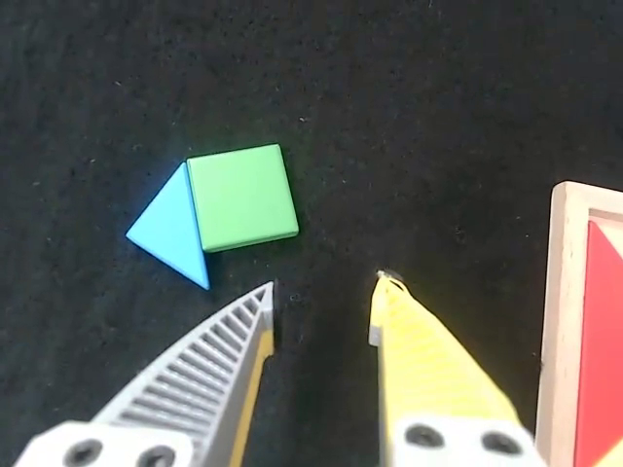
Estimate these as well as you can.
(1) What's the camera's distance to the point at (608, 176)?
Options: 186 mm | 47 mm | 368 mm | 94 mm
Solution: 186 mm
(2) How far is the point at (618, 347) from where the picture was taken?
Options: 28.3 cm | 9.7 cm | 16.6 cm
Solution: 16.6 cm
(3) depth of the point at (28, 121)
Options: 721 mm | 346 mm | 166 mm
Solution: 166 mm
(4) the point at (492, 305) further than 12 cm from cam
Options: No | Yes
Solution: Yes
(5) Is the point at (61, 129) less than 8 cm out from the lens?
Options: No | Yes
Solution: No
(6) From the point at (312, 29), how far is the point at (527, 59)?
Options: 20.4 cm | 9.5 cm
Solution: 9.5 cm
